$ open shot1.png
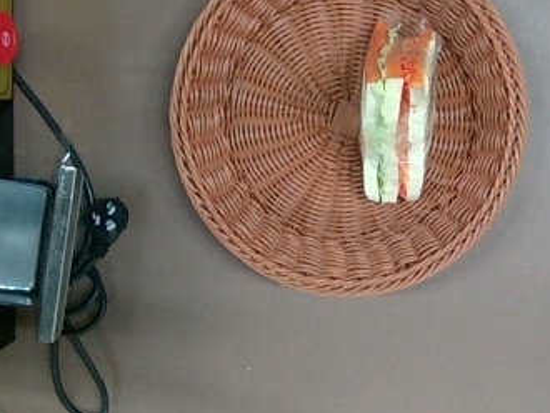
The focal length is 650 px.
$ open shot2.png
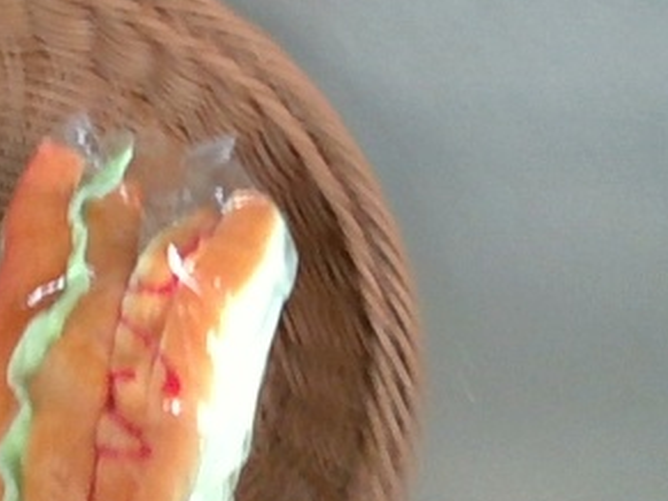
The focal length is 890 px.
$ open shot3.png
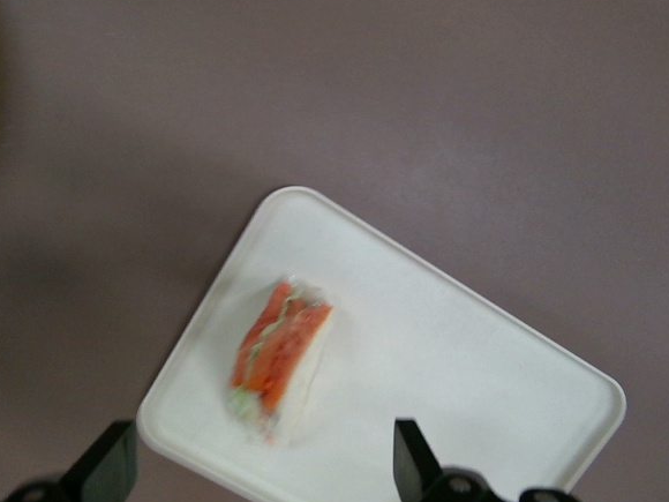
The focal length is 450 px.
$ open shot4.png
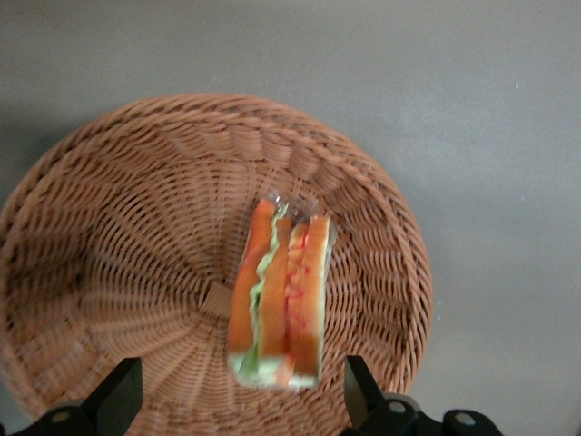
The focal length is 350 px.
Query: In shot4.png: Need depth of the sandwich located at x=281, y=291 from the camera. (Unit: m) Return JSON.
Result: {"value_m": 0.191}
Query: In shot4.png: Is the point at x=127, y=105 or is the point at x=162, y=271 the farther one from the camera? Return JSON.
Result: {"value": "point at x=162, y=271"}
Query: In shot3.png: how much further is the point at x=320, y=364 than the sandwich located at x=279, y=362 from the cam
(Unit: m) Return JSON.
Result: {"value_m": 0.083}
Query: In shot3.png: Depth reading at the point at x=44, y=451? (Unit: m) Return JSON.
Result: {"value_m": 0.395}
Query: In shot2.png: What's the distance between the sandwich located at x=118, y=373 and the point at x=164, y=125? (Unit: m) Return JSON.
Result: {"value_m": 0.163}
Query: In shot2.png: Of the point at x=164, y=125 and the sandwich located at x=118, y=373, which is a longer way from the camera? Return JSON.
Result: {"value": "point at x=164, y=125"}
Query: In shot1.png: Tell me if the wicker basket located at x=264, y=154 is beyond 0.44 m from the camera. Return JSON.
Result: {"value": true}
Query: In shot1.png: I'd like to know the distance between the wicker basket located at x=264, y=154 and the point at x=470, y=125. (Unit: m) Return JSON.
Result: {"value_m": 0.182}
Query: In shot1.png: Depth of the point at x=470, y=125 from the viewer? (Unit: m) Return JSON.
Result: {"value_m": 0.551}
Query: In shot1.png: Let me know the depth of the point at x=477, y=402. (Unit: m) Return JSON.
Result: {"value_m": 0.605}
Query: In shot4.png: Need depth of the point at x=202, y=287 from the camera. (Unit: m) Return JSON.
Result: {"value_m": 0.266}
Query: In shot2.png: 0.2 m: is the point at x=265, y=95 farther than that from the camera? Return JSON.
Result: {"value": true}
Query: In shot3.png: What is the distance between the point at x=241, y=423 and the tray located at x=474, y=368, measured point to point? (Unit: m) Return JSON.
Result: {"value_m": 0.214}
